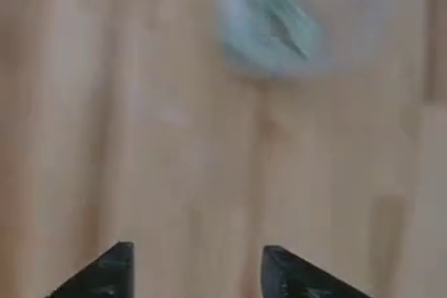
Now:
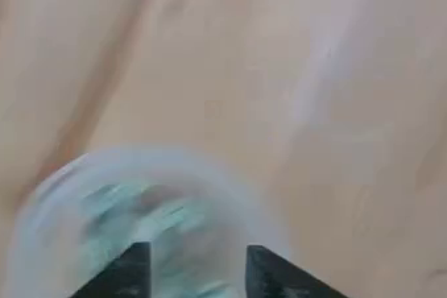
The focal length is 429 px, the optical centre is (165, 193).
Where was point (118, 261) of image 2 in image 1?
on the gripper
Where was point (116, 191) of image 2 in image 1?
out of view
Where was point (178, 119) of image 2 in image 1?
out of view
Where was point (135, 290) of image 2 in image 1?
on the gripper
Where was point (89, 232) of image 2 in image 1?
out of view
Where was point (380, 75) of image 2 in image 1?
out of view
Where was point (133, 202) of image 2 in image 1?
out of view
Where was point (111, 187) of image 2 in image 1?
out of view
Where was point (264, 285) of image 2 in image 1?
on the gripper
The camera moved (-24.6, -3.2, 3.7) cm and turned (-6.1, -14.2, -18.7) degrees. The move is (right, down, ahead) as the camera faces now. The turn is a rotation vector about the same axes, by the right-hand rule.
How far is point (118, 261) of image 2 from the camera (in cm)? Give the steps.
Match in image 1: it moves with the camera, so can't triangulate
Estimated depth ≈ 9.6 cm
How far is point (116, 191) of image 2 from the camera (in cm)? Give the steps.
Match in image 1: out of view, so can't triangulate
Estimated depth ≈ 21.1 cm
